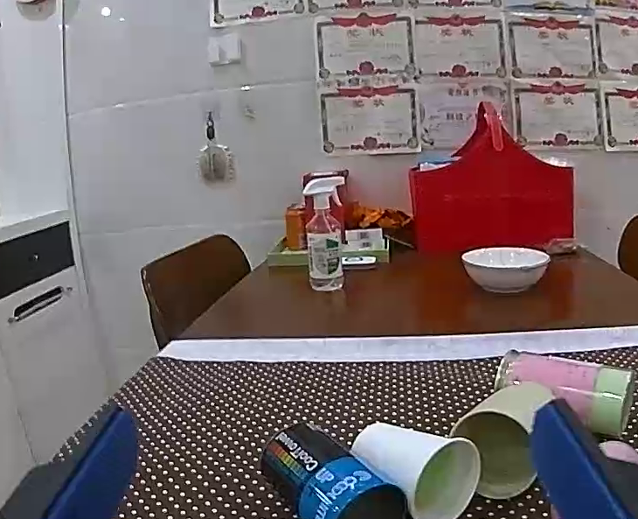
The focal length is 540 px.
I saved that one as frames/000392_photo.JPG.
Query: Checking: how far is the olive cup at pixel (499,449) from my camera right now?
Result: approx. 41 cm
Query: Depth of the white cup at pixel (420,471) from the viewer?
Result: approx. 35 cm
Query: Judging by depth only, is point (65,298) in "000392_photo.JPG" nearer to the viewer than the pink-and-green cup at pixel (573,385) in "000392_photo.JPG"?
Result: no
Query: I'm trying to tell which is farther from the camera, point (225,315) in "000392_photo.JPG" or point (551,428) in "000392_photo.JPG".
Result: point (225,315) in "000392_photo.JPG"
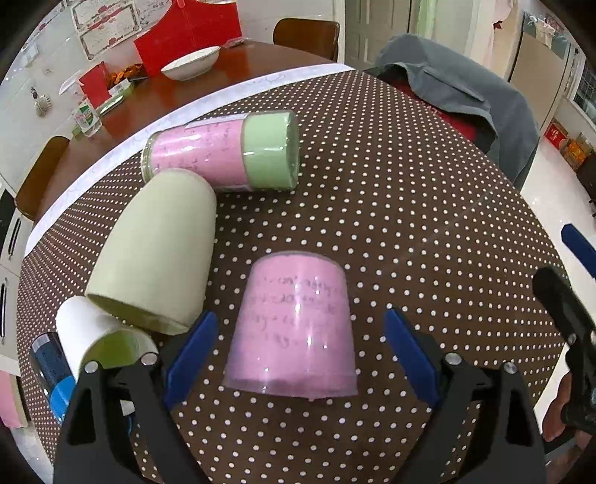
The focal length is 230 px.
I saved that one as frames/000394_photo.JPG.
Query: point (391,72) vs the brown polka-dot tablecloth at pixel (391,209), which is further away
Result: point (391,72)
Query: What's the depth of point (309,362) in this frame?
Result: approx. 9 cm
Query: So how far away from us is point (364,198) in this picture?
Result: approx. 19 cm
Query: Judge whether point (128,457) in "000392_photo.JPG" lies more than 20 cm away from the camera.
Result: no
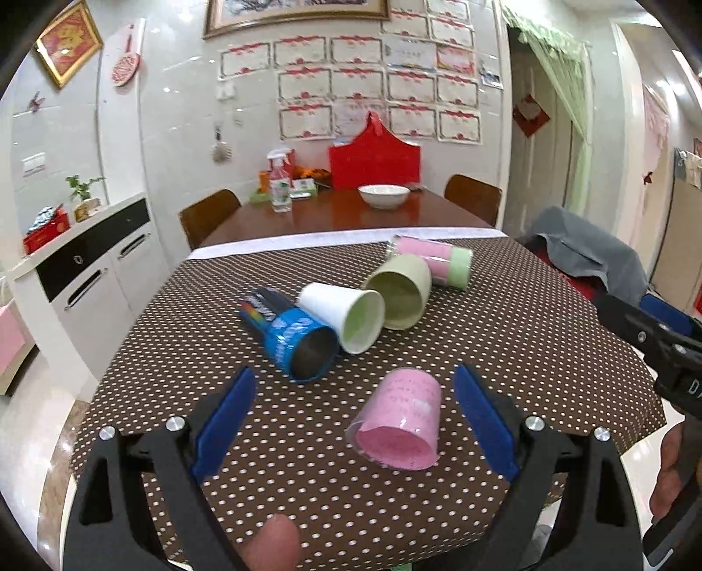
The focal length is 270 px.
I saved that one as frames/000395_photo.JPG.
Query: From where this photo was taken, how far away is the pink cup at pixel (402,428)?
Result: approx. 16 cm
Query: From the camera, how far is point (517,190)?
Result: approx. 202 cm
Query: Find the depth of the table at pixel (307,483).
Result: approx. 18 cm
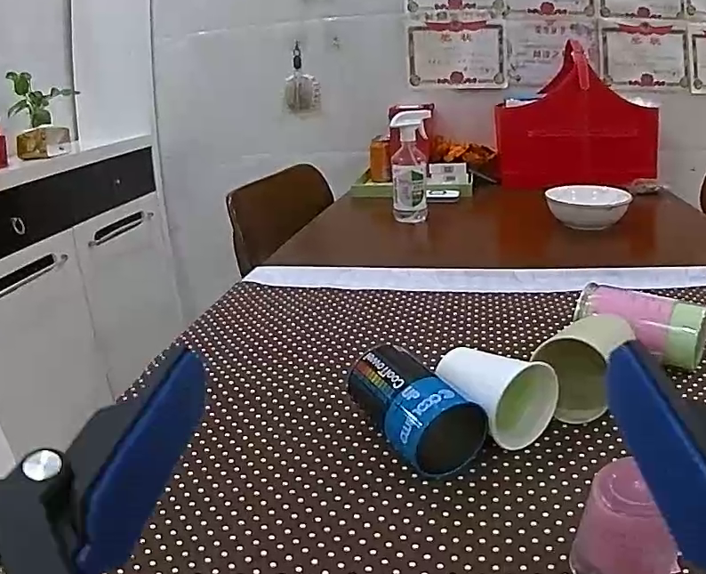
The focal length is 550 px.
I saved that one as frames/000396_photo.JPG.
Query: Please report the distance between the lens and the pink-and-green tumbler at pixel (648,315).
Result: approx. 48 cm
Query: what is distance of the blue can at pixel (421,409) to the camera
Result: approx. 39 cm
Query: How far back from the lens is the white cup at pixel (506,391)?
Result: approx. 42 cm
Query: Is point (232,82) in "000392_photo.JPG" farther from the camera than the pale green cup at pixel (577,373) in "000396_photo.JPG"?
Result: yes
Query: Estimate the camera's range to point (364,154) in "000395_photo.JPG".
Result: approx. 108 cm
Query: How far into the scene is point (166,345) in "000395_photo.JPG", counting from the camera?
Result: approx. 32 cm
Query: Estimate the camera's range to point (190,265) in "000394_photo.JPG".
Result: approx. 12 cm
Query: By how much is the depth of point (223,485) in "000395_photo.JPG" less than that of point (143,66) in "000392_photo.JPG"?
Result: 137 cm
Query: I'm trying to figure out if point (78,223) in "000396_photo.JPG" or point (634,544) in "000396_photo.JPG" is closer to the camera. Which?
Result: point (634,544) in "000396_photo.JPG"
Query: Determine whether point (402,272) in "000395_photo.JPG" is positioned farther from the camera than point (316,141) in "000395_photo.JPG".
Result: no
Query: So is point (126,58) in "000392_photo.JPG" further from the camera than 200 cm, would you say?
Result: no
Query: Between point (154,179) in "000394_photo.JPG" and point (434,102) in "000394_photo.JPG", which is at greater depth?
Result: point (434,102) in "000394_photo.JPG"
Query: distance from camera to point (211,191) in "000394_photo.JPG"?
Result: approx. 16 cm
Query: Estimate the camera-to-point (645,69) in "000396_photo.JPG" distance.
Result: approx. 129 cm
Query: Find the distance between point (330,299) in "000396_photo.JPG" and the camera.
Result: approx. 74 cm
